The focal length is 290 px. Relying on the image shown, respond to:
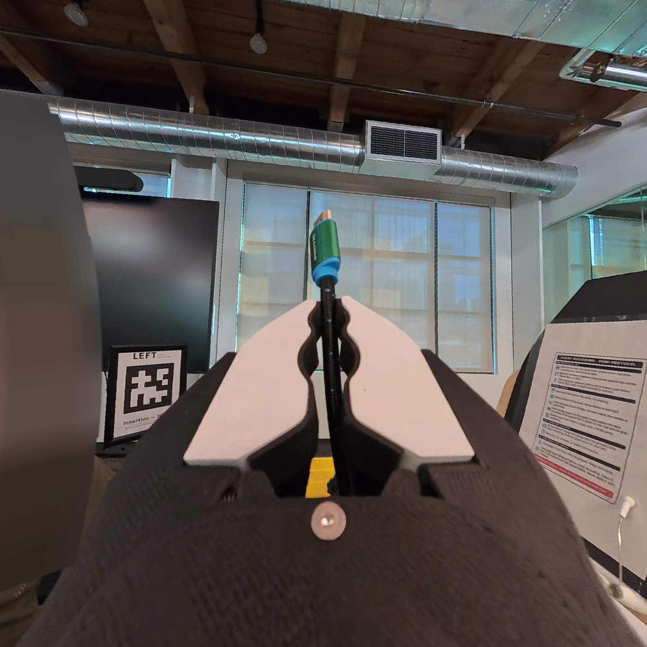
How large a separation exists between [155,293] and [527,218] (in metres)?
3.757

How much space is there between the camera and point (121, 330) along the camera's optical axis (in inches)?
61.81

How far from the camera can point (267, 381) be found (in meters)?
0.084

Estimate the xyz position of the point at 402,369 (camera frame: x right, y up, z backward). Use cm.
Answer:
(2.4, -1.4, -8.7)

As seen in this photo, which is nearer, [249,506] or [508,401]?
[249,506]

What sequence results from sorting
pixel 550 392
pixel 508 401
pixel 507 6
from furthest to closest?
pixel 507 6, pixel 508 401, pixel 550 392

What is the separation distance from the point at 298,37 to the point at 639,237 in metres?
4.772

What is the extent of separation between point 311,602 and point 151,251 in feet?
6.109

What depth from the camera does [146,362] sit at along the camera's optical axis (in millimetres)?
998

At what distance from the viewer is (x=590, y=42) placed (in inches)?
59.40

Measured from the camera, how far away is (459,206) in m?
3.502

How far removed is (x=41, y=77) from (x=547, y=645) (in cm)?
391.1

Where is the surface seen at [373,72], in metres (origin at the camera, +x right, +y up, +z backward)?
(0.442, 2.199, -2.493)

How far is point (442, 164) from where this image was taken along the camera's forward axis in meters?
2.622

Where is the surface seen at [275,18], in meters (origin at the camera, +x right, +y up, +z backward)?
(-0.350, 2.254, -2.125)

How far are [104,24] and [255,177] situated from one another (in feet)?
4.911

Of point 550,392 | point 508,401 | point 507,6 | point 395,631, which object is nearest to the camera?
point 395,631

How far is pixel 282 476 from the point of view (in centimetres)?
7.4

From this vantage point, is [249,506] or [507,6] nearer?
[249,506]

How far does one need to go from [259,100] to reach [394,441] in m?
3.626

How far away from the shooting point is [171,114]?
7.881 feet

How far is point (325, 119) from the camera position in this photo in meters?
2.870

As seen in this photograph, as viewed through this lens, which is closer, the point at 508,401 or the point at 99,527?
the point at 99,527
